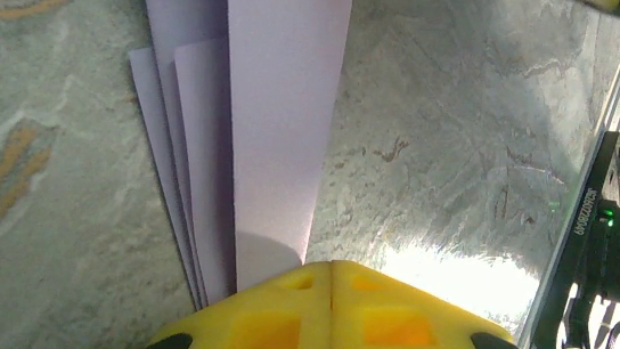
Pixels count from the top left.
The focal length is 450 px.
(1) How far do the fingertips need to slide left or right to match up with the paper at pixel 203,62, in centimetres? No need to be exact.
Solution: Left: 2 centimetres
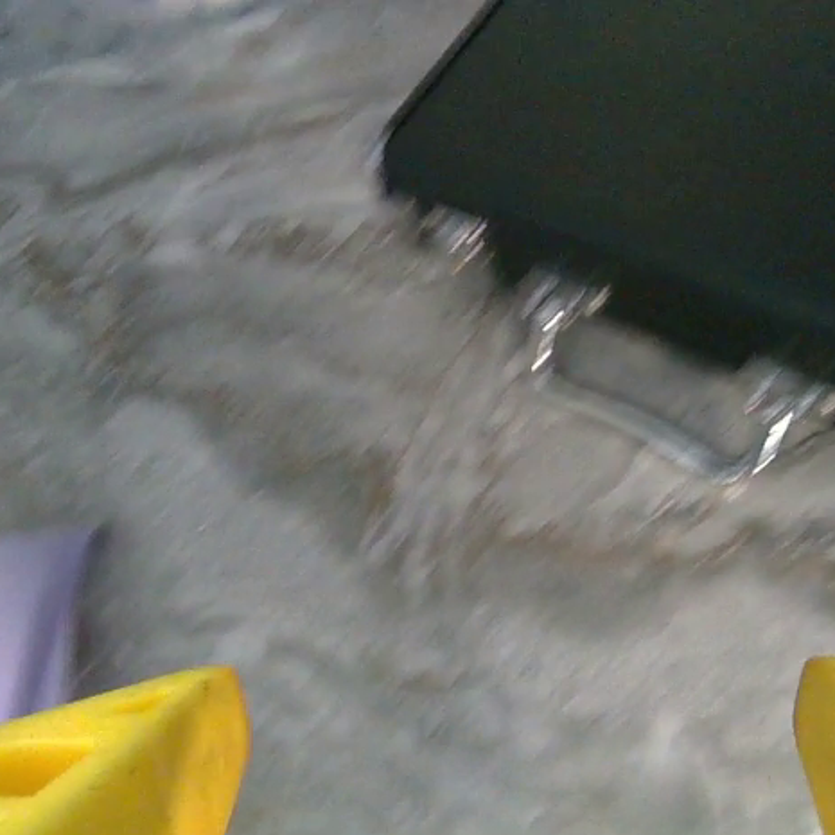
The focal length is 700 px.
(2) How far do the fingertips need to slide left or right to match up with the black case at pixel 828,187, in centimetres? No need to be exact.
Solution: Right: 10 centimetres
